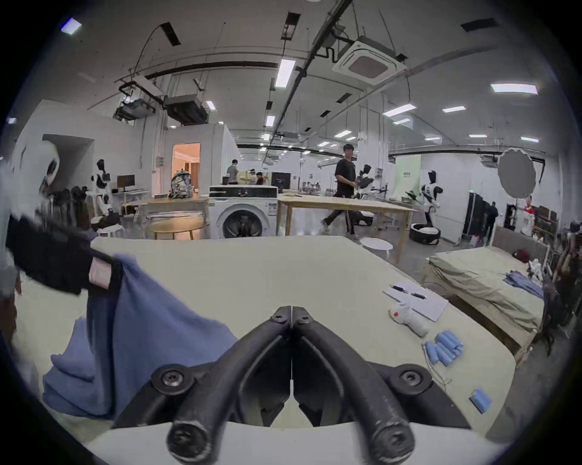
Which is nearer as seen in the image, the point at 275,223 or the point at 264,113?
the point at 275,223

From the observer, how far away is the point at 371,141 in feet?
18.400

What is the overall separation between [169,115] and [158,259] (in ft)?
19.454

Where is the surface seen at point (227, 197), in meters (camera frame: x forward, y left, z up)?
(1.340, 0.520, 0.286)

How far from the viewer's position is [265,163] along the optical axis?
25.383 feet

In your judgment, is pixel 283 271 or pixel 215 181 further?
pixel 215 181

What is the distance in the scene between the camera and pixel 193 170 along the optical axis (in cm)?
584.2

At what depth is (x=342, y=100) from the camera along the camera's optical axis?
621.6 cm

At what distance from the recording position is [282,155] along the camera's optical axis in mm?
7685

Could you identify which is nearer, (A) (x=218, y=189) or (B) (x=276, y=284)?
(B) (x=276, y=284)

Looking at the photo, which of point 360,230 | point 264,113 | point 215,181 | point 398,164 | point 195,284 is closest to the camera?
point 195,284

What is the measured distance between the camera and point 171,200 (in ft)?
4.415

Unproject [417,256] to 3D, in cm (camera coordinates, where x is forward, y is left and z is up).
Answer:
(237.0, -212.1, -39.8)

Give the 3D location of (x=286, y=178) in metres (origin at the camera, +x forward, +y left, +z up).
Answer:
(7.734, 0.203, 2.508)

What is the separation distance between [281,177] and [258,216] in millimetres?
6687

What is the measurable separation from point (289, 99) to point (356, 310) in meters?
5.961

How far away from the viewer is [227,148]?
617.9cm

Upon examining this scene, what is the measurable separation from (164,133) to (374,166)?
8.050m

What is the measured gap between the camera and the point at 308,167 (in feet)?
25.435

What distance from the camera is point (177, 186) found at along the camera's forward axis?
140.2 cm

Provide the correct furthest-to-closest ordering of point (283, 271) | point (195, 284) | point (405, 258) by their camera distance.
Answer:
1. point (405, 258)
2. point (283, 271)
3. point (195, 284)

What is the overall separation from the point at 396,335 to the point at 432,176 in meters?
3.855

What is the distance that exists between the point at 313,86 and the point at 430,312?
314.49 inches
